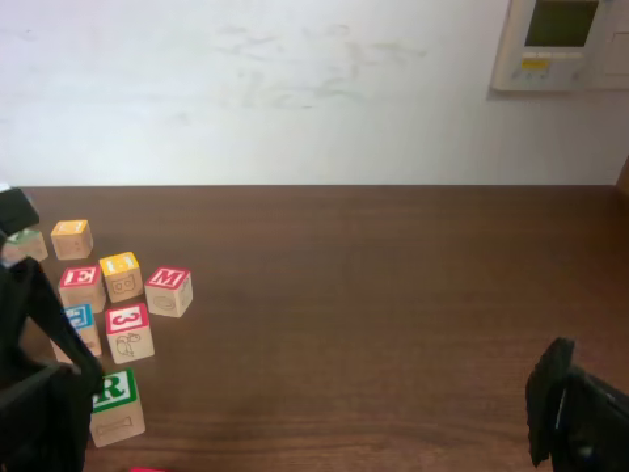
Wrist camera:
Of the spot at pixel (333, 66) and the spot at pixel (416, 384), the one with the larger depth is the spot at pixel (333, 66).
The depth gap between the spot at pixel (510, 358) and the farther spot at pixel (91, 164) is 23cm.
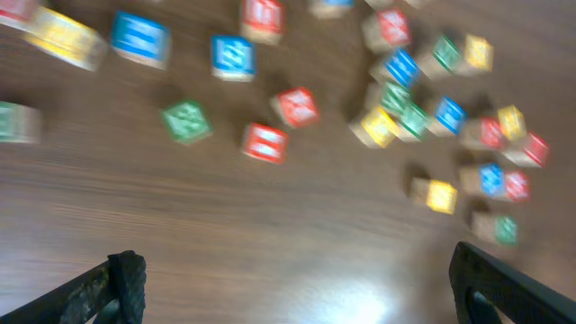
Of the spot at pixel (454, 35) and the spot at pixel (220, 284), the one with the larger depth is the spot at pixel (454, 35).
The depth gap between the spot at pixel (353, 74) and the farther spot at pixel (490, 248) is 6cm.
